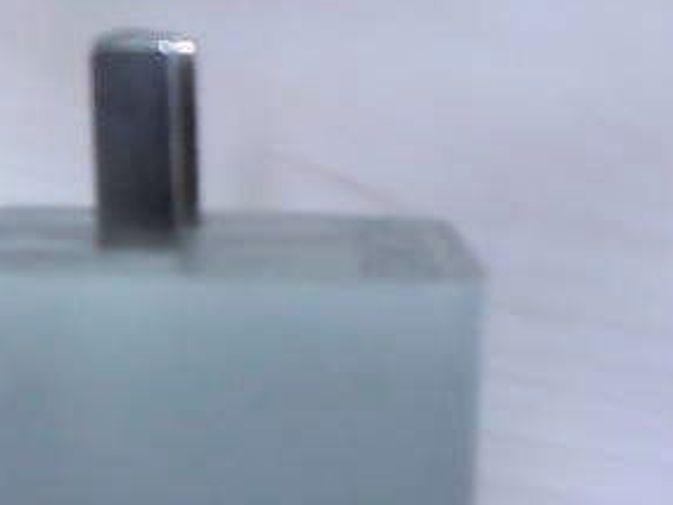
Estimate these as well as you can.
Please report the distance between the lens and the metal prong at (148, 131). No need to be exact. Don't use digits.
eighty-one millimetres

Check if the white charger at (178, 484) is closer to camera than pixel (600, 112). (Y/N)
Y

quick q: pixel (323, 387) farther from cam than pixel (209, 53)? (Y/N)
N

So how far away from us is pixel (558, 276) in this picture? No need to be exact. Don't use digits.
one hundred fifty-eight millimetres

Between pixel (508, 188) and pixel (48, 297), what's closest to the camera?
pixel (48, 297)

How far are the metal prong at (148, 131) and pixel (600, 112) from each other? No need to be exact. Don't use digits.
ninety millimetres

